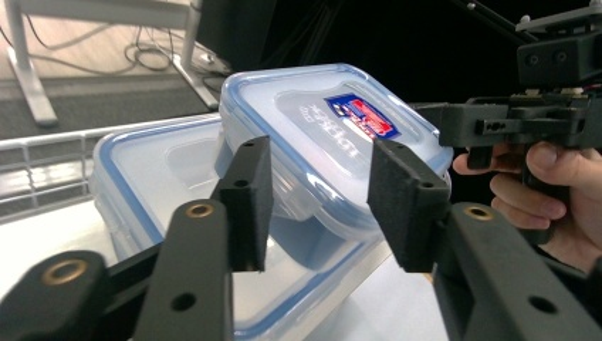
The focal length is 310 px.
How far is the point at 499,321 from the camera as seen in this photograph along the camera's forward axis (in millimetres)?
51

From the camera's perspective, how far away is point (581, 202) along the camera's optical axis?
0.664 ft

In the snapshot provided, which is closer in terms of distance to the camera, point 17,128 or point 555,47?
point 555,47

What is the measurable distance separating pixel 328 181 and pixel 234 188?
1.95 inches

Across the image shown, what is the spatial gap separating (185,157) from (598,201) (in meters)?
0.254

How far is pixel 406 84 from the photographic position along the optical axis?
4.263 feet

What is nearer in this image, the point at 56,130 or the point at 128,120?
the point at 56,130

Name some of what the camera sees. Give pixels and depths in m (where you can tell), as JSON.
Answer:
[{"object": "small box", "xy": [334, 142]}, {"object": "big box", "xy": [163, 185], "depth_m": 0.147}]

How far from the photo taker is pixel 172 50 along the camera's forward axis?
2003 millimetres

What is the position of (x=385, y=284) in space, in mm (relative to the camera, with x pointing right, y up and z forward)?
(141, -191, 515)

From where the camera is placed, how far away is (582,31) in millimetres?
203

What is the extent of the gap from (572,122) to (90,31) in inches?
88.02

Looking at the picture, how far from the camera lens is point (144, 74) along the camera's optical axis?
1.708m

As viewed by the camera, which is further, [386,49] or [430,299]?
[386,49]

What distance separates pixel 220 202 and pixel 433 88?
4.343 ft

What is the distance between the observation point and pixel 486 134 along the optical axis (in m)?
0.179

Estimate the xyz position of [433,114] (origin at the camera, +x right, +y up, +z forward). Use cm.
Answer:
(9.3, 4.0, 21.7)

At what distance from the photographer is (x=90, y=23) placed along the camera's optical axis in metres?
1.818
